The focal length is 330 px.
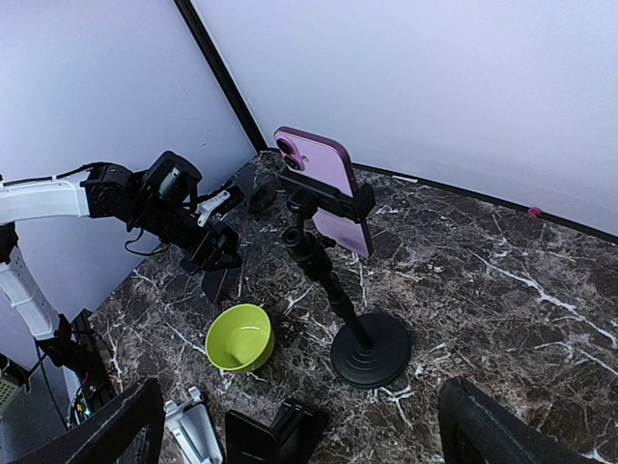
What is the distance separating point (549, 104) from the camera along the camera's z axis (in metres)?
0.35

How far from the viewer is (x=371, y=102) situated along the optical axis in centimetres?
60.7

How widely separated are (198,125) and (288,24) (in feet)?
1.33

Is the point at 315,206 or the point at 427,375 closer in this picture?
the point at 315,206

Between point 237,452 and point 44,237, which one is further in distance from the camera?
point 44,237

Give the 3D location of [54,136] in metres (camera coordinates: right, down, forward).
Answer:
(-0.582, -0.228, 0.614)

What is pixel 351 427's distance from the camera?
1.204 feet

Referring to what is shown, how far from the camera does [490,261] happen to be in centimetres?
45.0

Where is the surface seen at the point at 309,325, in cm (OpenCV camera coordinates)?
(1.5, 14.3, 50.2)

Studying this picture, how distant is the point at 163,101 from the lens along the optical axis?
78.0 cm

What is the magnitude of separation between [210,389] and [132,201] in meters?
0.32

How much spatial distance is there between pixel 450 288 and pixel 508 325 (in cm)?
10.5

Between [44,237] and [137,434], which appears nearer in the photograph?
[137,434]

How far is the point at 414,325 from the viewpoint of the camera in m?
0.43

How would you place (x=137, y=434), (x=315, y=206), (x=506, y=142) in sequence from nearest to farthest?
(x=137, y=434) → (x=315, y=206) → (x=506, y=142)

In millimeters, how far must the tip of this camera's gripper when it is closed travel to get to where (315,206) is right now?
195

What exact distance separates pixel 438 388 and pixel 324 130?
0.61 meters

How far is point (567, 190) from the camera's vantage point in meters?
0.42

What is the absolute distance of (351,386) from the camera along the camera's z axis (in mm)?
408

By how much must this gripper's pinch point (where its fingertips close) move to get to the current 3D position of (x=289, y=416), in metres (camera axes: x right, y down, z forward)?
(-0.014, 0.182, 0.286)

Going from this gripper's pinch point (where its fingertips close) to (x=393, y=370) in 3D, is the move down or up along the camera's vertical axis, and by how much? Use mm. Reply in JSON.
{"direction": "down", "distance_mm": 125}

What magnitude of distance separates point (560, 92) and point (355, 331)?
0.43m

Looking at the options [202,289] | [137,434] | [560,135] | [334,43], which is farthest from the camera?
[202,289]

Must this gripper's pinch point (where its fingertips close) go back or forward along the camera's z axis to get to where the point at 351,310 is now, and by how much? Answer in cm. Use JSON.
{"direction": "forward", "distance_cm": 26.2}

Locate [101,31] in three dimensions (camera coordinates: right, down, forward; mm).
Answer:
(-482, -490, 603)

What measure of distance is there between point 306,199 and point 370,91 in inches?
16.59

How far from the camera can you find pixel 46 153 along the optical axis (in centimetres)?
61.2
